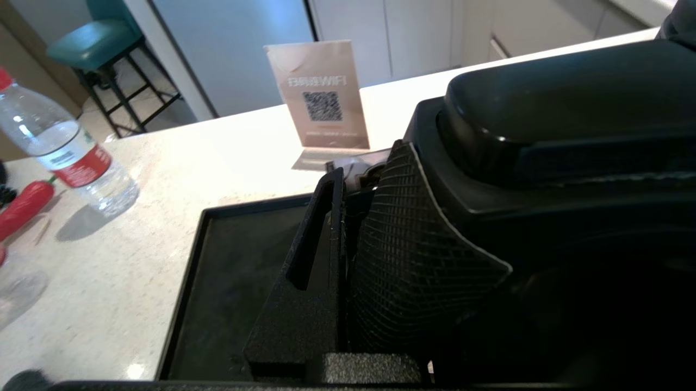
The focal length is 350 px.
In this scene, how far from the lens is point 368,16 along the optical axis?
1653mm

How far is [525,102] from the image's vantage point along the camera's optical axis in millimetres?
58

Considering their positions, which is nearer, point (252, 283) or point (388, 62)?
point (252, 283)

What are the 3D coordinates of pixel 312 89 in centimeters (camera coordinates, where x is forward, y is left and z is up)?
(41.9, 4.1, 13.2)

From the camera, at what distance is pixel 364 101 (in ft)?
1.816

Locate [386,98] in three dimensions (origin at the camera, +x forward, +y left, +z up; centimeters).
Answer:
(55.1, -6.2, 16.0)

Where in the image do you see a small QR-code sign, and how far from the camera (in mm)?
(321, 97), 425 mm

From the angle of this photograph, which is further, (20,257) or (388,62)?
(388,62)

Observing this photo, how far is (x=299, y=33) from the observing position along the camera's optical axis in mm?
1681

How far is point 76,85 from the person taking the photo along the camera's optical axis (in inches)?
95.16

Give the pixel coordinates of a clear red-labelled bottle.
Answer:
(66, 152)

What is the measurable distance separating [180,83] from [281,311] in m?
2.046

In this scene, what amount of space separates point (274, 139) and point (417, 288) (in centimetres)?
50.7

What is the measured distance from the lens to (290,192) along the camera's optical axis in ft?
1.524

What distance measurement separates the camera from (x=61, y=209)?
528mm

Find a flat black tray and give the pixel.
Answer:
[228, 283]

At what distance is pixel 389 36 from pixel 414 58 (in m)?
0.181

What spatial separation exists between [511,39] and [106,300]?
1.268 metres

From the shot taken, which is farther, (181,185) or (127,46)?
(127,46)

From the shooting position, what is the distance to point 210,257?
1.360 feet
